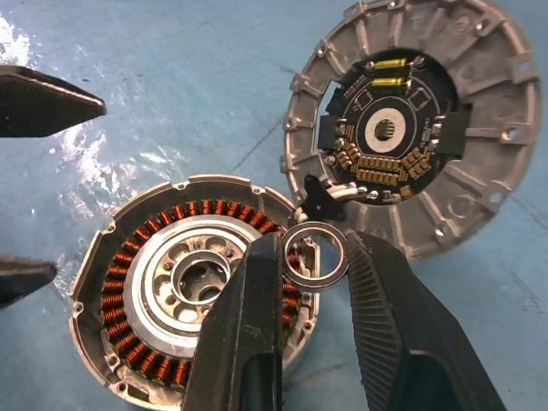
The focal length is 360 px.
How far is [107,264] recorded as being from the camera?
151 millimetres

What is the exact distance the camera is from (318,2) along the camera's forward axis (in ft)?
1.110

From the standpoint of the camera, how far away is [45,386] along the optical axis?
151 millimetres

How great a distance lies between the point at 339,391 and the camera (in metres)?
0.137

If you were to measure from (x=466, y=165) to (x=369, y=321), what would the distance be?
0.063m

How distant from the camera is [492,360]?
152mm

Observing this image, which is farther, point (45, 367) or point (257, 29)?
point (257, 29)

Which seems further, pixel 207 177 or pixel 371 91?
pixel 207 177

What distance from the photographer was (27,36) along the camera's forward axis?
0.964 ft

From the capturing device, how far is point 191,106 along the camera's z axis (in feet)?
0.829

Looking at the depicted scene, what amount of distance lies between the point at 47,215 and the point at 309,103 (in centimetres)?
15.6

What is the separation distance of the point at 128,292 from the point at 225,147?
0.118m

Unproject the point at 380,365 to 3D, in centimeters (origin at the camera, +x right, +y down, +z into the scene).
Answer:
(2.1, 3.1, 7.0)

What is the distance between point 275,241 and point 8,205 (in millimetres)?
182

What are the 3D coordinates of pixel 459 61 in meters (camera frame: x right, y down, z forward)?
(0.058, -0.045, 0.111)

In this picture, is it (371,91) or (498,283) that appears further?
(498,283)

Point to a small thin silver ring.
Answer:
[313,282]

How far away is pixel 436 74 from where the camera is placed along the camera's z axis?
4.67 inches
